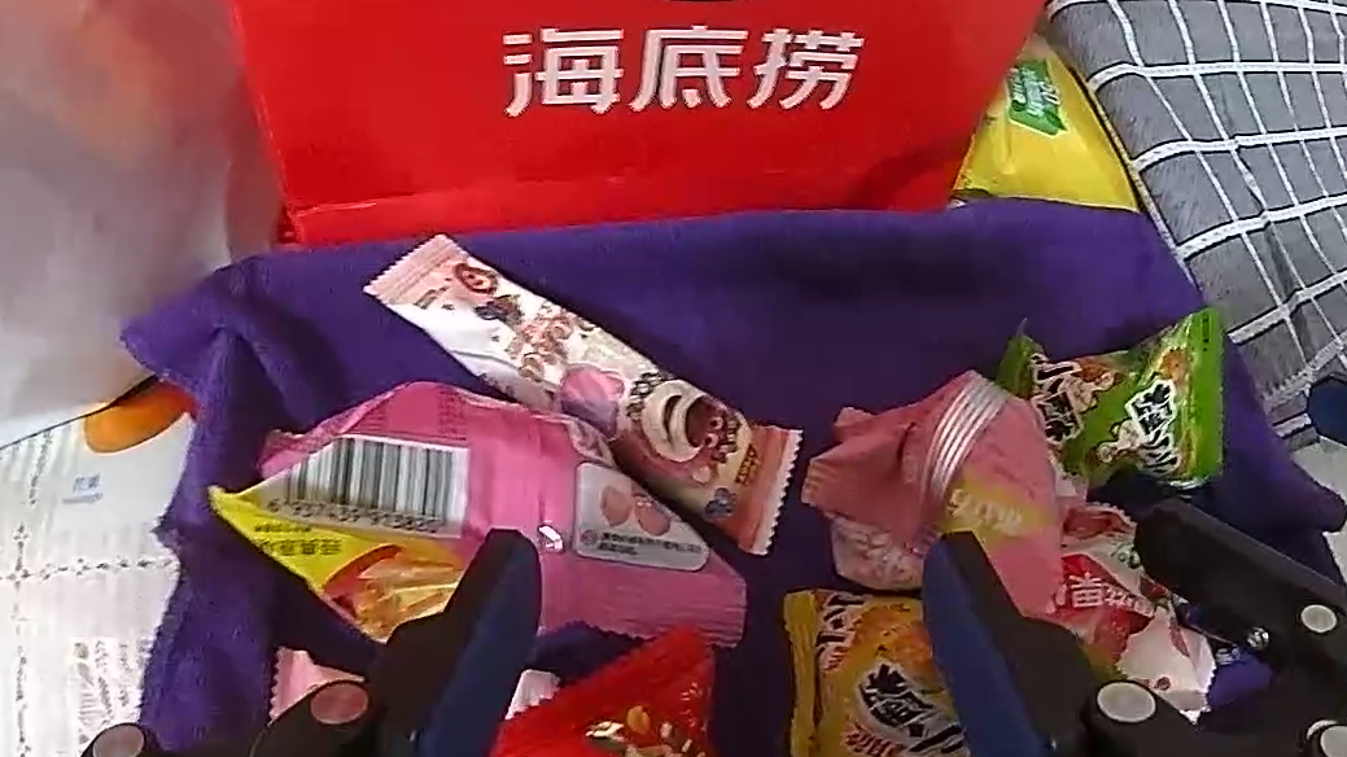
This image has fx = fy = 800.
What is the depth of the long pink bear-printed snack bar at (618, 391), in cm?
22.3
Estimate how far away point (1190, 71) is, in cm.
30.8
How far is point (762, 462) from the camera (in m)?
0.225
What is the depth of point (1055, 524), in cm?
16.3
